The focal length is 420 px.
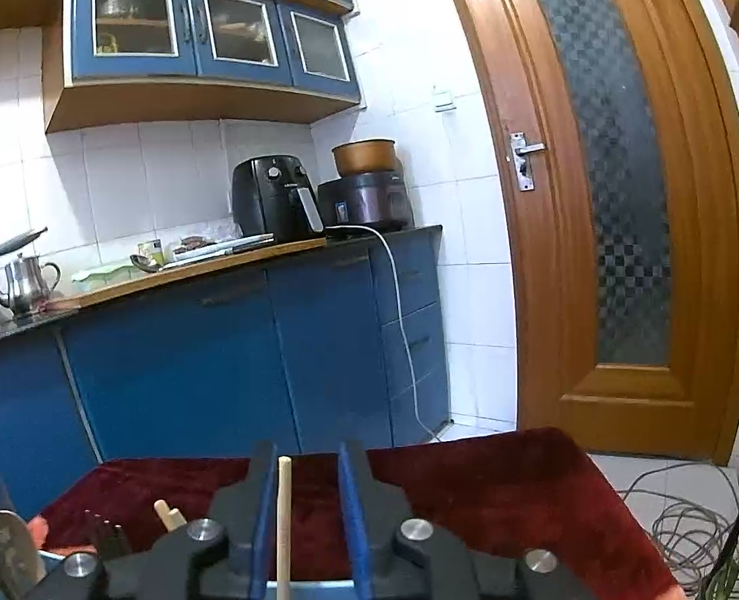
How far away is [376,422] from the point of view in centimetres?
123.3

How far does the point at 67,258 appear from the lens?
0.943 meters

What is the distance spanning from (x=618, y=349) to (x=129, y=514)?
1.320 metres

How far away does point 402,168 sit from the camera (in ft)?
4.979

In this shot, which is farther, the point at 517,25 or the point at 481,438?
the point at 517,25

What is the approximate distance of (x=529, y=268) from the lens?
4.027ft

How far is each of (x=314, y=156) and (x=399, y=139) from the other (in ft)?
1.389

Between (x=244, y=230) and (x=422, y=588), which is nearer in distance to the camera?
(x=422, y=588)

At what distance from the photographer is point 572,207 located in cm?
111.7

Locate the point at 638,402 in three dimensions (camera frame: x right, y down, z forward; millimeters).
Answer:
(874, 288, 1087)

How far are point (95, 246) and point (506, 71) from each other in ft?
4.428

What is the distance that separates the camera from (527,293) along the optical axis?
1.250 metres

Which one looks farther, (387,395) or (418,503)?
(387,395)

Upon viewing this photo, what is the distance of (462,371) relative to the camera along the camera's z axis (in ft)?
5.145

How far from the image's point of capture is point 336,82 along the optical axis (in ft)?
4.592

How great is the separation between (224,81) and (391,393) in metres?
1.083

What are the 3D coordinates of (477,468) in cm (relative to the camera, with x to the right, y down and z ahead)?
(10.6, 15.3, 35.5)
